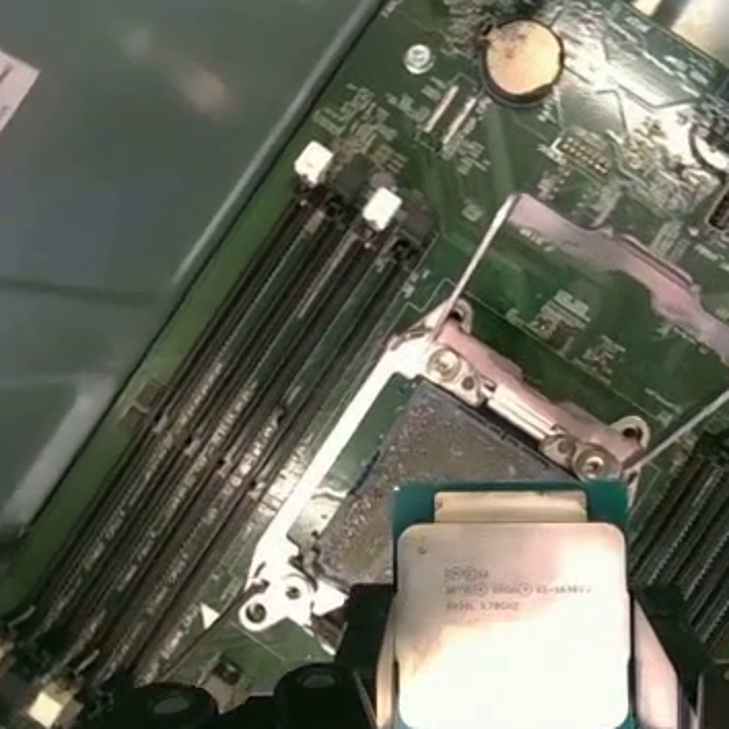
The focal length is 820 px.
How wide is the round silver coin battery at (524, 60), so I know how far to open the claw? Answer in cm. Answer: 2.1cm
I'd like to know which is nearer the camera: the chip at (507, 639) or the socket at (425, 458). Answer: the chip
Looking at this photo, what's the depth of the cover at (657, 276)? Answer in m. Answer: 0.216m
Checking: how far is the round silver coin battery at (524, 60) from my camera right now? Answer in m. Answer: 0.213m
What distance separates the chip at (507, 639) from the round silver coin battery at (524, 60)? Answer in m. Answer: 0.140m
